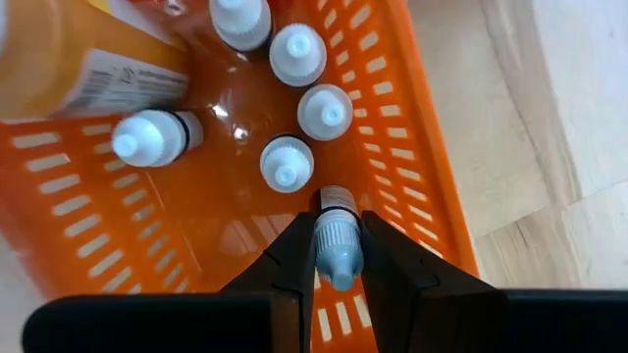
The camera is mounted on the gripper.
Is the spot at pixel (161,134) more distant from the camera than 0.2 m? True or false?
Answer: False.
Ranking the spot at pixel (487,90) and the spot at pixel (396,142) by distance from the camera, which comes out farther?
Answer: spot at pixel (487,90)
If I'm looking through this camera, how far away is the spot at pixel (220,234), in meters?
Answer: 0.140
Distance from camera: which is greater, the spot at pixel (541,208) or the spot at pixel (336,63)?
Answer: spot at pixel (541,208)
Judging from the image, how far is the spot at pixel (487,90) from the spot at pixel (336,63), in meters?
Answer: 0.071
